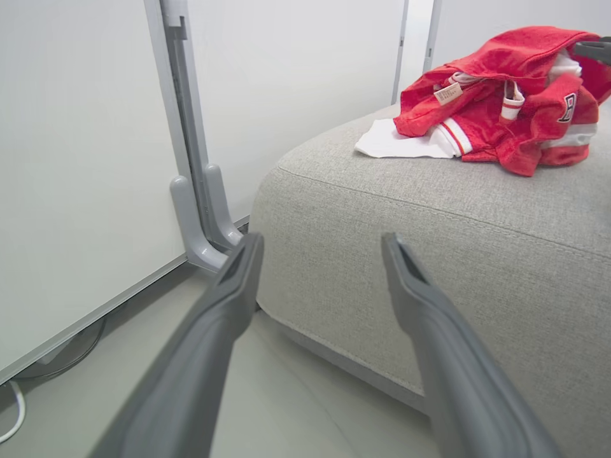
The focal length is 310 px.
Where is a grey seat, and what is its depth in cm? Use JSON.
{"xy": [497, 254], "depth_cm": 26.8}
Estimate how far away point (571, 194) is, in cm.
28.2
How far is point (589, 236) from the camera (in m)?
0.250
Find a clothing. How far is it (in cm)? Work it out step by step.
Location: (497, 108)
Endpoints: (481, 161), (497, 35)
Span in pixels = √((497 − 481)² + (161 − 35)²) = 127 px
Physical span ≈ 14.0 cm
Depth = focal length × physical span / span in pixels = 310 × 14.0 / 127 = 34.2 cm
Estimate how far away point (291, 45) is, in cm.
76.4
